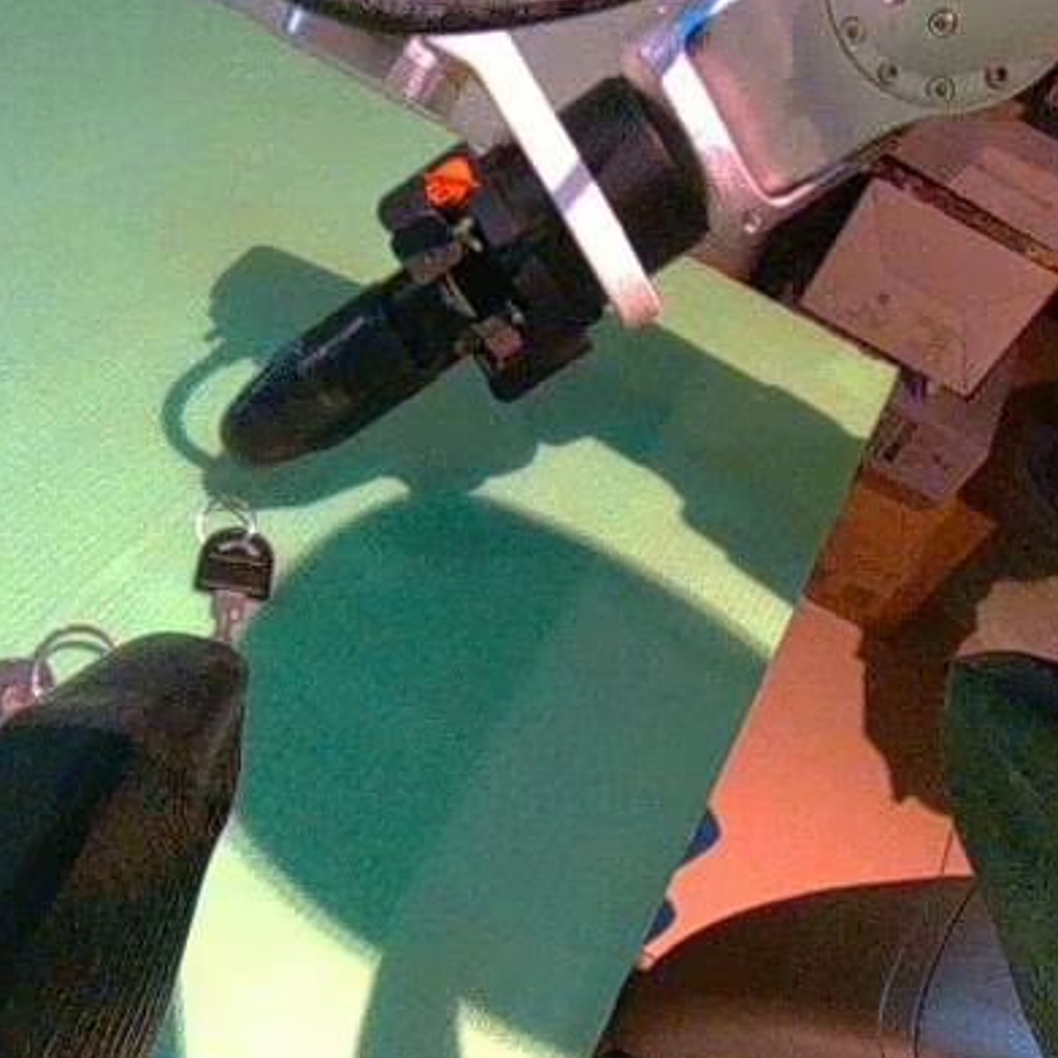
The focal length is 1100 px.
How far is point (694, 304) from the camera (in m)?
0.421
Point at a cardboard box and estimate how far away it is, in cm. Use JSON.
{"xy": [897, 542], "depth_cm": 100.9}
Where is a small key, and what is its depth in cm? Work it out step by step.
Location: (234, 569)
Edges: (197, 576), (268, 594)
Apparent size = sqrt((268 - 197)**2 + (594 - 576)**2) = 73 px
Physical size ~ 1.9 cm
Depth = focal length * physical size / apparent size = 1100 * 1.9 / 73 = 28.6 cm
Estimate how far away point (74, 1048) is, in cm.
6.8
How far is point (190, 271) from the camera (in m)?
0.355
